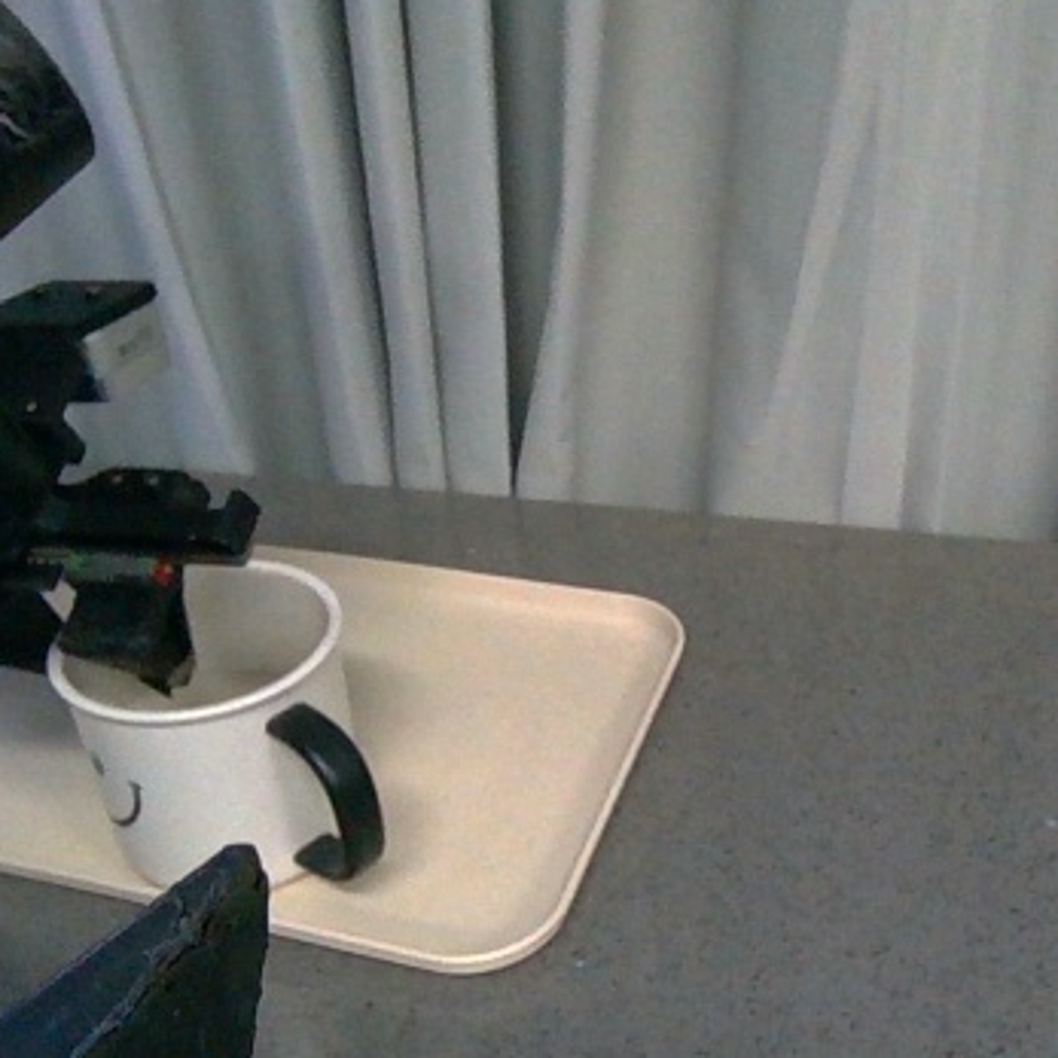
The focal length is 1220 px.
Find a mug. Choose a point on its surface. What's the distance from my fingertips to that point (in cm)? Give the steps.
Where the fingertips would meet: pixel (767, 888), depth ≈ 10.0 cm
Mug: pixel (248, 754), depth ≈ 40.2 cm
Forward = object depth - fingertip depth = 40.2 - 10.0 = 30.2 cm
Right of the fingertips ≈ -14.8 cm
Down from the fingertips ≈ 2.4 cm
Distance = sqrt(forward^2 + right^2 + down^2) = sqrt(30.2^2 + (-14.8)^2 + 2.4^2) = 33.7 cm
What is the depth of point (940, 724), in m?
0.52
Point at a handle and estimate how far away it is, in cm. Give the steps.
Position in the image: (336, 858)
Edge pixels: (309, 705), (349, 877)
Size in the image = sqrt((349 - 309)^2 + (877 - 705)^2) = 177 px
Actual size ≈ 6.1 cm
Depth = focal length * actual size / size in the image = 1220 * 6.1 / 177 = 42.0 cm
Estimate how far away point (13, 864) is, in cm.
43.7
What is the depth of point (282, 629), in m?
0.46
